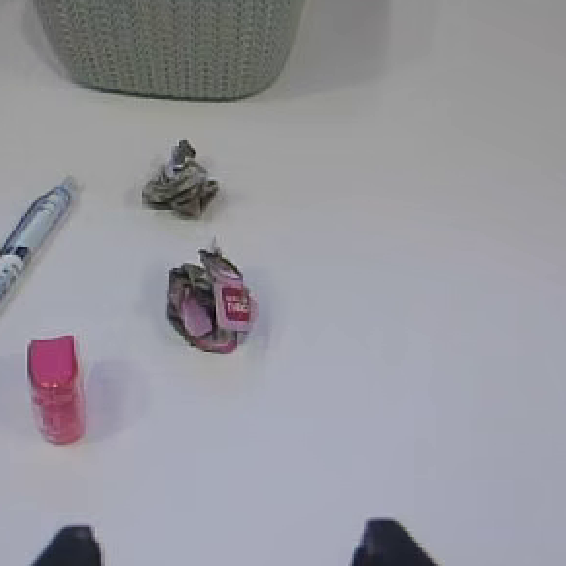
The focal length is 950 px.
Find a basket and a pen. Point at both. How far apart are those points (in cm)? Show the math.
Basket: pixel (170, 8), depth ≈ 47.3 cm
Pen: pixel (53, 207), depth ≈ 46.5 cm
Difference in the image plane ≈ 11.4 cm
Depth difference = 47.3 - 46.5 = 0.8 cm
Distance = √(difference in the image plane² + depth difference²) = √(11.4² + 0.8²) = 11.4 cm
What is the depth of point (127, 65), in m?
0.51
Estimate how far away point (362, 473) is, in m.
0.38
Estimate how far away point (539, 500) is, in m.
0.37
